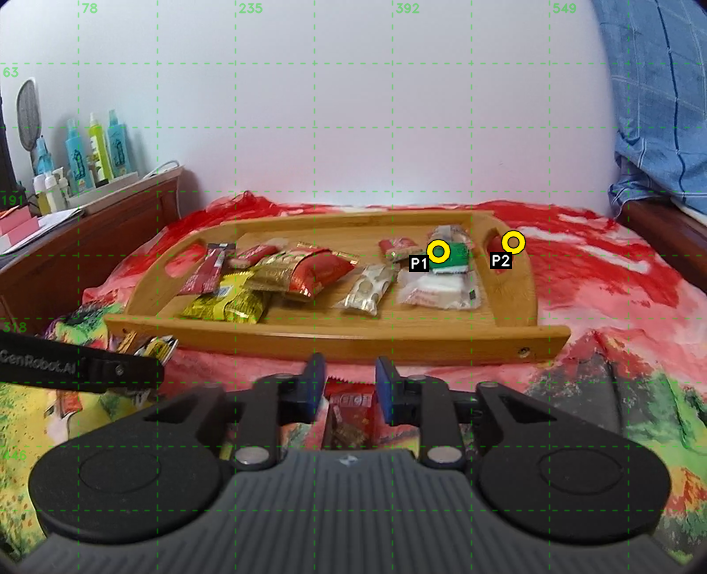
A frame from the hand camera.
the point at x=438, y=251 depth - 27 centimetres
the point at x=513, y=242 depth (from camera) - 26 centimetres
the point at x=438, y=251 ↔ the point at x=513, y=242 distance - 7 centimetres
